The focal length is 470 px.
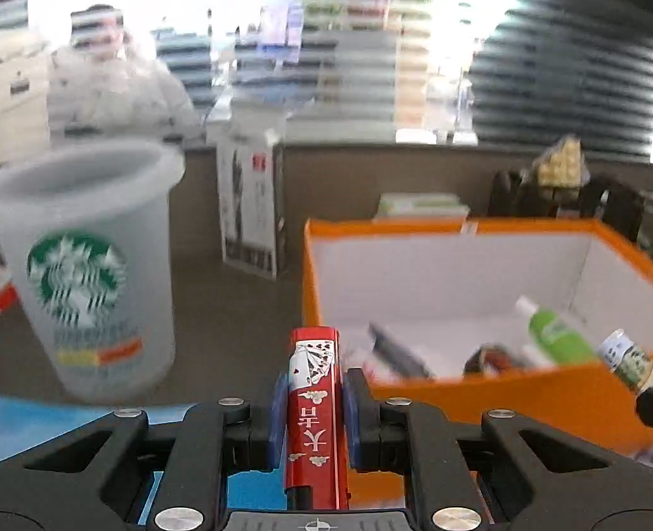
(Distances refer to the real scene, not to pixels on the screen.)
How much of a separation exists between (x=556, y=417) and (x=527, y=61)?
1.435 feet

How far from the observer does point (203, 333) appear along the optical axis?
42.5cm

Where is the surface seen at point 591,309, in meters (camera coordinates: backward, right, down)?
(-0.420, 0.265, 0.043)

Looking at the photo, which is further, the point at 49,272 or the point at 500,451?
the point at 49,272

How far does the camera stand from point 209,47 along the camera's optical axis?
1.505 feet

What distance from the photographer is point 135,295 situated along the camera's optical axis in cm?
31.1

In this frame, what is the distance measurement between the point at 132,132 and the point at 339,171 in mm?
241

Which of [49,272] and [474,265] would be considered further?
[474,265]

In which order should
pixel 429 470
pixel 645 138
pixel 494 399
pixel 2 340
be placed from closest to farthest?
pixel 429 470
pixel 494 399
pixel 2 340
pixel 645 138

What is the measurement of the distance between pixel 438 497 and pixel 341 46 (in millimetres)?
493

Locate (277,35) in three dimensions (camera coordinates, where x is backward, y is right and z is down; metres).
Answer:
(-0.462, -0.052, -0.245)

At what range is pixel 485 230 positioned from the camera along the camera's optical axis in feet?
1.308

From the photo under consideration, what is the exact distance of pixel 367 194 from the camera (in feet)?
1.789

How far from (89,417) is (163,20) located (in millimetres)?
397

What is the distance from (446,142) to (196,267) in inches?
12.81

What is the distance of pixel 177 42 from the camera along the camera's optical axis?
0.451m

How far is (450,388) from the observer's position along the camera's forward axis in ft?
0.713

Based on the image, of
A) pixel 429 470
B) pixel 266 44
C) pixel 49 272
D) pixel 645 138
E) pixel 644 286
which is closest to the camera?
pixel 429 470

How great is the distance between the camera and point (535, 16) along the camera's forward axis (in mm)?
470

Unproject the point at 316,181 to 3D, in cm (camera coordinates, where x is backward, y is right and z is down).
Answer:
(-53.2, -1.1, -9.5)

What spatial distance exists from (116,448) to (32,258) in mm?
239

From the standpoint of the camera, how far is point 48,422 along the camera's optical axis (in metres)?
0.297
